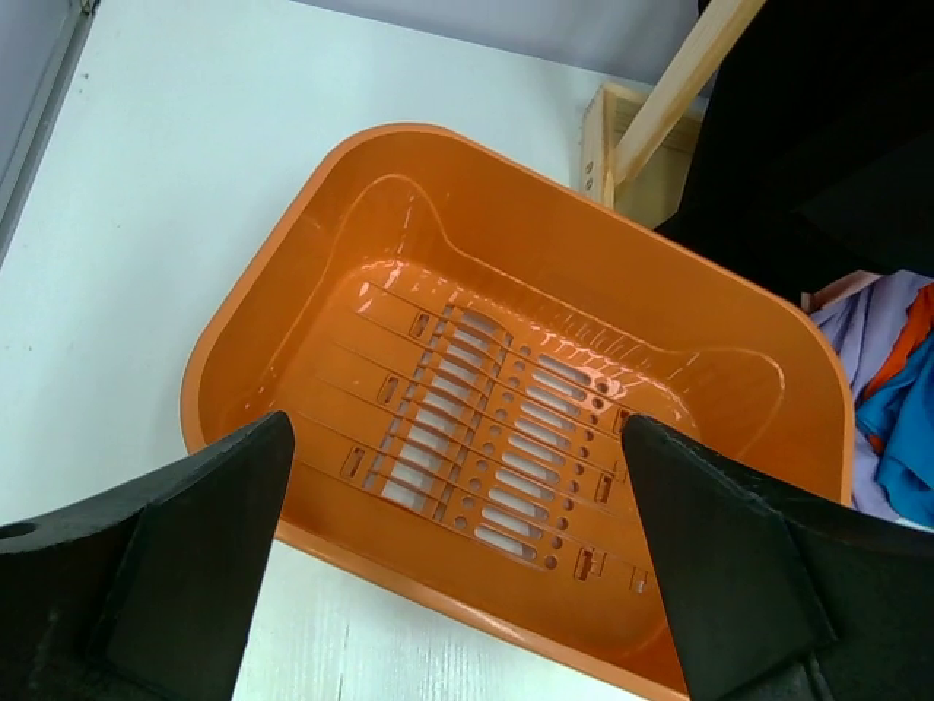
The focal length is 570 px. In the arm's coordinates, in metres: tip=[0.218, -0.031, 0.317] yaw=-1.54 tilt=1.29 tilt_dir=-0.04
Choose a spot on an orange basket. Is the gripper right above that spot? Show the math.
Orange basket: pixel (367, 192)
Where the gripper would land: (362, 541)
Gap right in the picture: about -0.025 m
Gap up in the picture: about 0.225 m
Picture right, in the arm's axes = (cos(yaw), sin(yaw)) = (cos(-1.54), sin(-1.54)) = (0.031, -1.000)
Picture up, in the arm's axes = (-sin(yaw), cos(yaw)) = (1.000, 0.031)
Move = gap right * picture right + gap up * picture up = -0.025 * (0.031, -1.000) + 0.225 * (1.000, 0.031) = (0.224, 0.032) m
New position = tip + move = (0.218, -0.031) + (0.224, 0.032) = (0.442, 0.001) m
Distance to move = sqrt(0.224^2 + 0.032^2) = 0.226 m
Lined up (within 0.02 m)? 0.226 >= 0.02, so no
